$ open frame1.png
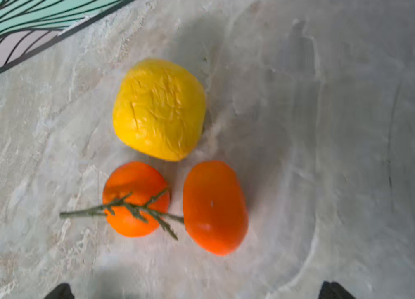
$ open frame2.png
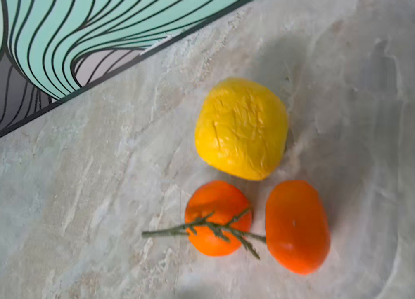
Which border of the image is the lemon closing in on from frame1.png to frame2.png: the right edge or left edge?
right edge
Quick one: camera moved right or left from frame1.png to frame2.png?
left
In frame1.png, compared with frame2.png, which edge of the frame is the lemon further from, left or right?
right
